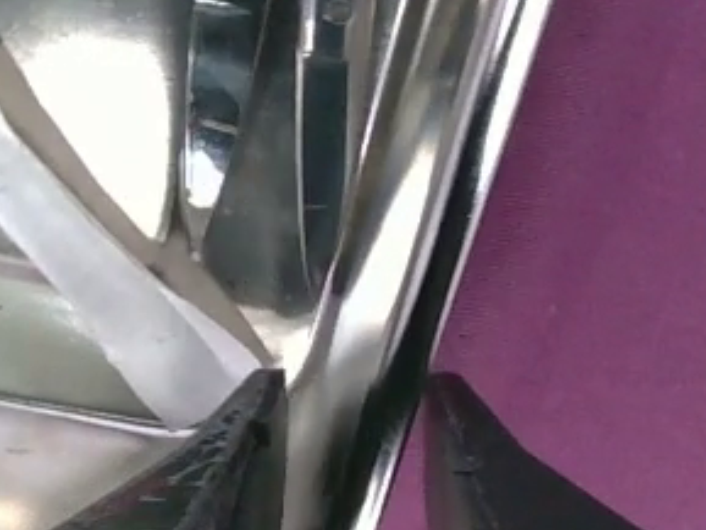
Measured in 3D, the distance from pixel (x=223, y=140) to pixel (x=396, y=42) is three centimetres.
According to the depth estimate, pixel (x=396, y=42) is fourteen centimetres from the camera.
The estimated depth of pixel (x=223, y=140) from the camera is fifteen centimetres.
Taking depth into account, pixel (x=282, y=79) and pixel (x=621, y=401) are nine centimetres apart.
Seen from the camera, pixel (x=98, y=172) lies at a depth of fifteen centimetres.
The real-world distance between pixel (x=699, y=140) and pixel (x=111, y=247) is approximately ten centimetres.
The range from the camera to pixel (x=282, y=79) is fourteen centimetres.
